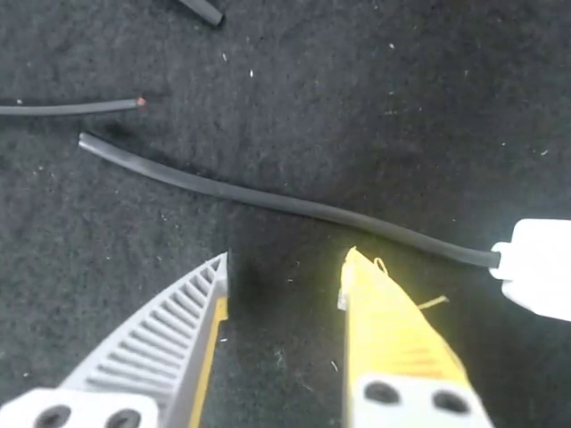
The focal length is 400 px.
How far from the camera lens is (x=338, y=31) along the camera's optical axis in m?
0.13

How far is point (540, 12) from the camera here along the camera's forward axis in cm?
13.2

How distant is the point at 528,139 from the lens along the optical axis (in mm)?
135

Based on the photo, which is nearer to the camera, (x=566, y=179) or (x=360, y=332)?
(x=360, y=332)

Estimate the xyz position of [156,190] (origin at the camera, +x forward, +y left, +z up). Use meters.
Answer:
(0.128, 0.037, 0.006)

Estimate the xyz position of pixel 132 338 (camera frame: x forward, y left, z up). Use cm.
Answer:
(8.9, 3.1, -2.8)

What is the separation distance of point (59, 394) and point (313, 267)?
0.269 ft

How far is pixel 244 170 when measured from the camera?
5.08 inches

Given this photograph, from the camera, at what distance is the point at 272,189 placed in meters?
0.13

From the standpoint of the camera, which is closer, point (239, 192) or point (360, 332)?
point (360, 332)

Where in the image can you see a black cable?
(285, 206)

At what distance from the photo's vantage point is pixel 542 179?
0.449ft

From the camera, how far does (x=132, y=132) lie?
126mm

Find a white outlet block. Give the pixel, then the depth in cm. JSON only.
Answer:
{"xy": [541, 276], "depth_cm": 12.1}

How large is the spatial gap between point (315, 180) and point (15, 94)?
9.5 centimetres

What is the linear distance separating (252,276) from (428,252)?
6.0cm

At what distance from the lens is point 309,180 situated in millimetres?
131

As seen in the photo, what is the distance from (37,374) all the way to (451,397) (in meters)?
0.13

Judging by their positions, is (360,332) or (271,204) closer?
(360,332)
